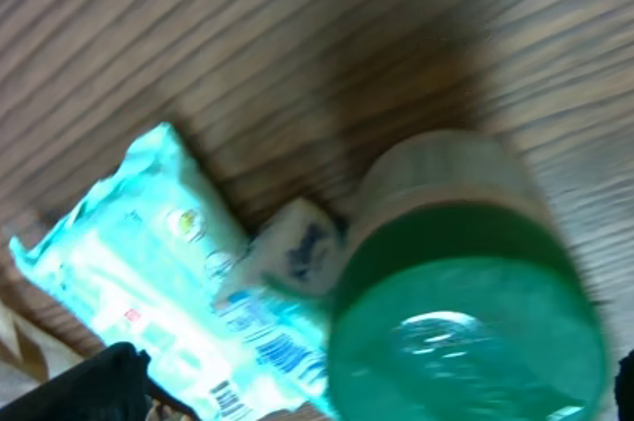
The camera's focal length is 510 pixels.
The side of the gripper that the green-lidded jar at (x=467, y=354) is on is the right.
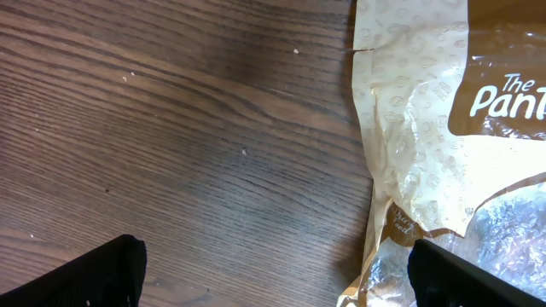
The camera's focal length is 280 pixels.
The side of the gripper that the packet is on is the right.
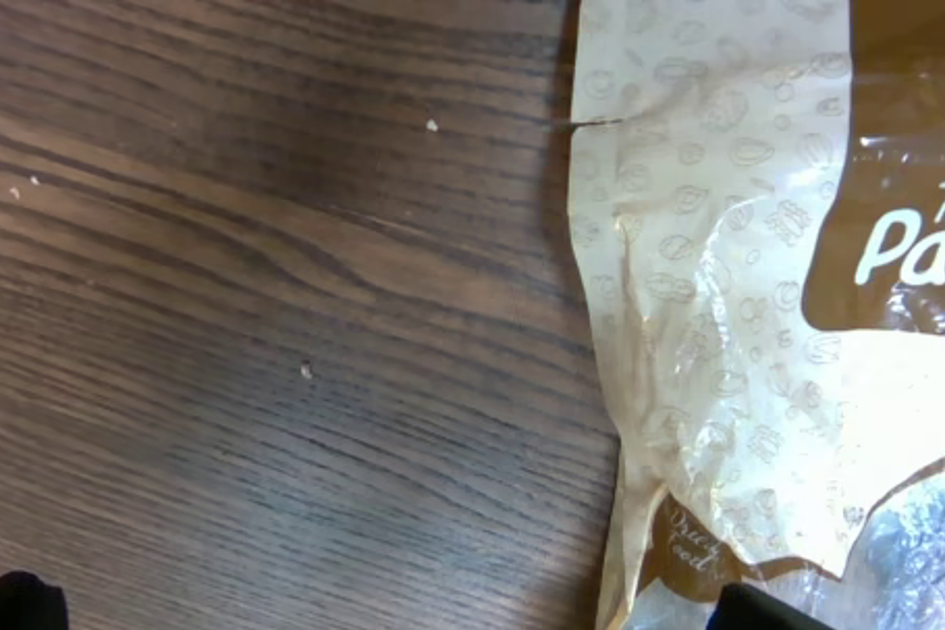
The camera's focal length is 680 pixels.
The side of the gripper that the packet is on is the right.
